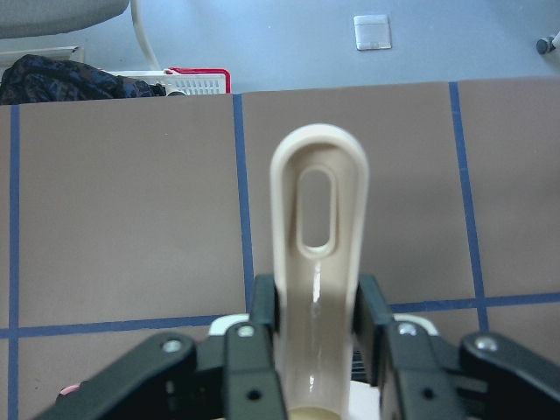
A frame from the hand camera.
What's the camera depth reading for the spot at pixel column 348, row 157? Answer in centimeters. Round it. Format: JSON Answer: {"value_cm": 13}
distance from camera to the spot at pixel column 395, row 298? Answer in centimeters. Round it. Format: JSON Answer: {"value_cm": 41}
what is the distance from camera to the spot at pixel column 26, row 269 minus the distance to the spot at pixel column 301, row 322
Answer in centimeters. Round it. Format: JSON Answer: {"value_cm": 26}
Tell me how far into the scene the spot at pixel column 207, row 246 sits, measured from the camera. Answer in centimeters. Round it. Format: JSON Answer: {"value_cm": 42}
